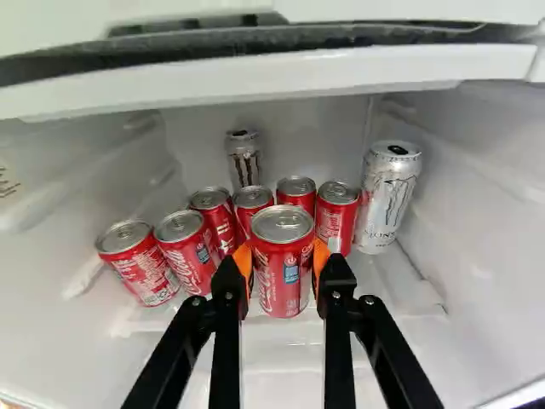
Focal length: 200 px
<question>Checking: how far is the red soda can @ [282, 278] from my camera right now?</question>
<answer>175 mm or so.</answer>
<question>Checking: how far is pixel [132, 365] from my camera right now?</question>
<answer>250 mm or so.</answer>
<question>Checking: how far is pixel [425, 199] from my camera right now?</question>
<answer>253 mm or so.</answer>
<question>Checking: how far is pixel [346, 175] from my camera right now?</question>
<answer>436 mm or so.</answer>
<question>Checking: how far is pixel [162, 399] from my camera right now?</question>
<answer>82 mm or so.</answer>
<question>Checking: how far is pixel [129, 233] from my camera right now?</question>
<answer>221 mm or so.</answer>
